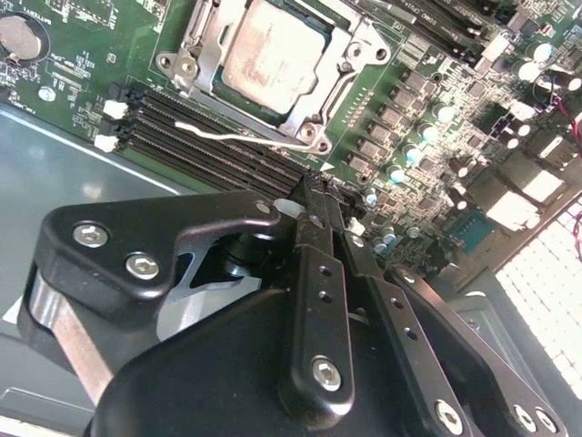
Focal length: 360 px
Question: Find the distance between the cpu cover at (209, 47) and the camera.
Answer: 6.8 in

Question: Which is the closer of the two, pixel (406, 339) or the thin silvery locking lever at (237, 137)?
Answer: pixel (406, 339)

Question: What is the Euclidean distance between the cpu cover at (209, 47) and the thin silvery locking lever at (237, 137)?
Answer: 1.9 in

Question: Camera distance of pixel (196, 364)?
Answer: 2.4 in

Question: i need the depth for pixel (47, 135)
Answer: 7.8 in

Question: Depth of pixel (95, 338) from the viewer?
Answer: 2.5 in

